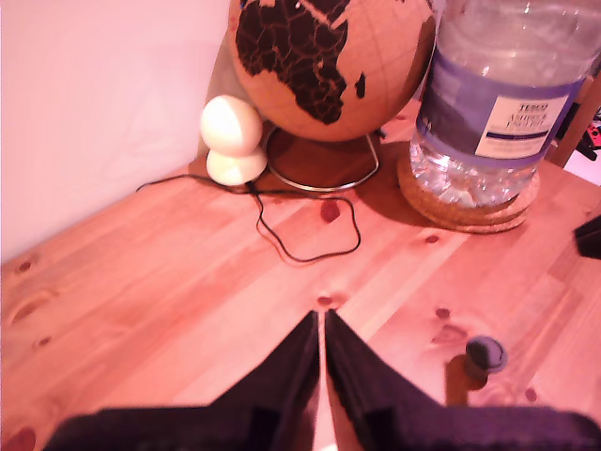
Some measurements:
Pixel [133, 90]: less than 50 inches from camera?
Yes
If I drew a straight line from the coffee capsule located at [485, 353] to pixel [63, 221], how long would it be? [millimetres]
516 millimetres
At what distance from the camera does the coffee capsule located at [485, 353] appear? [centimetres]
39.9 centimetres
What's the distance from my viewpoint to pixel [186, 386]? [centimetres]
41.1 centimetres
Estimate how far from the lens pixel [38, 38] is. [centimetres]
41.0 centimetres
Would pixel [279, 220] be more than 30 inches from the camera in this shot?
No
